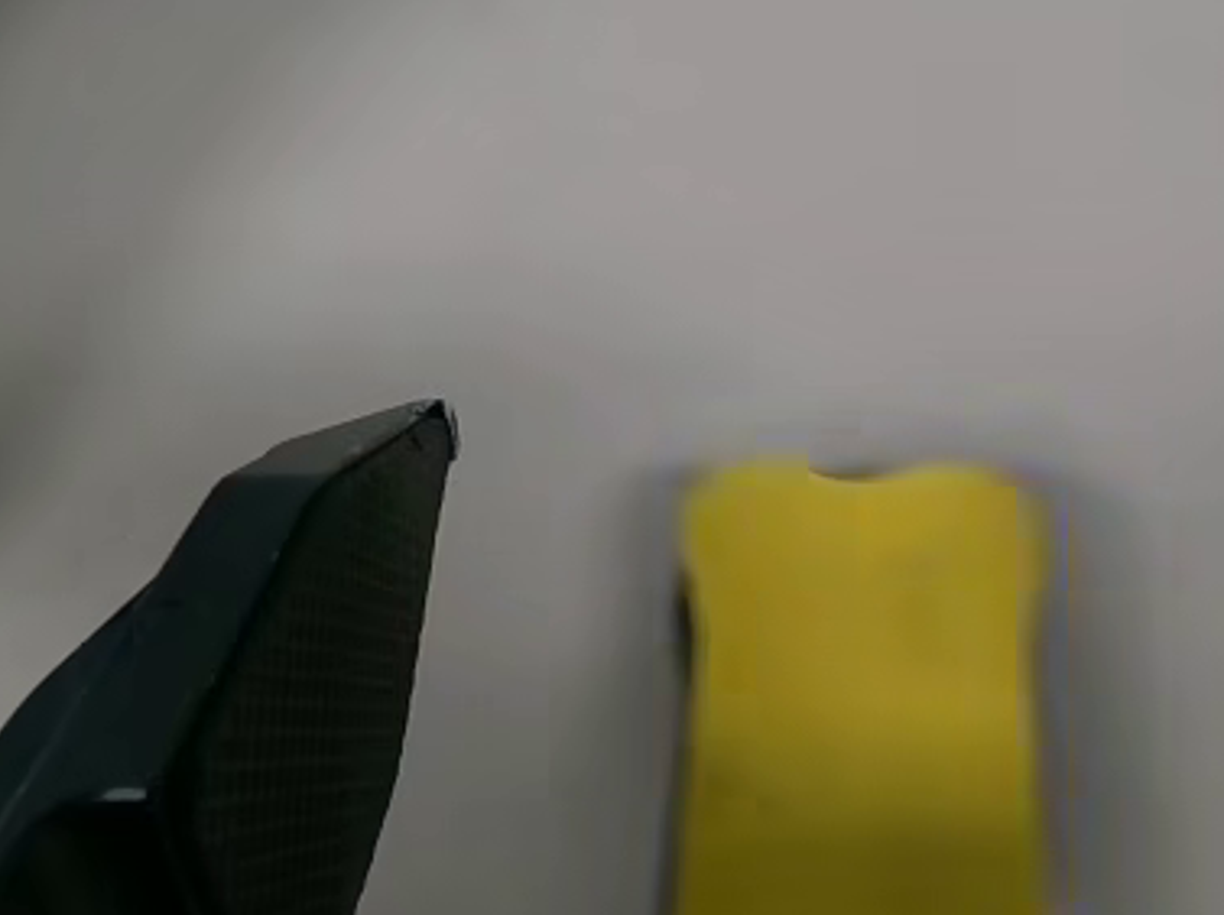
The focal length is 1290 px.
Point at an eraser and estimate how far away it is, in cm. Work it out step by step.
Position in the image: (858, 773)
Endpoints: (676, 785), (1040, 785)
Size in pixels = 1040 - 676 = 364 px
Real size ≈ 3.4 cm
Depth = focal length · real size / size in pixels = 1290 · 3.4 / 364 = 12.0 cm
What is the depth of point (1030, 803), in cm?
11.9
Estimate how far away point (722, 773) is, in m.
0.12
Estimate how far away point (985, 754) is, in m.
0.12
